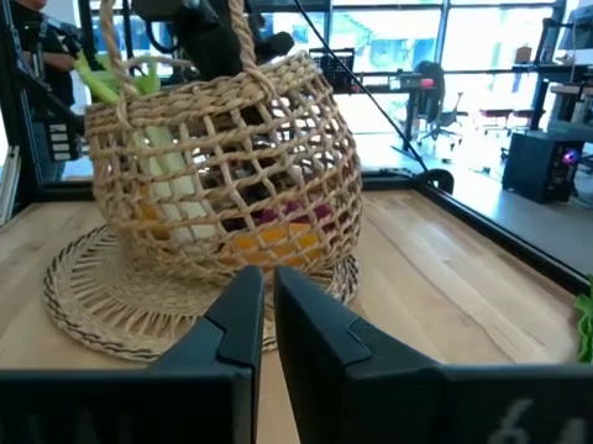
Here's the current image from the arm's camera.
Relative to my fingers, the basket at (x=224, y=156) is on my left.
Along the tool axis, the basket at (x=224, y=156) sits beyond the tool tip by 8.4 in.
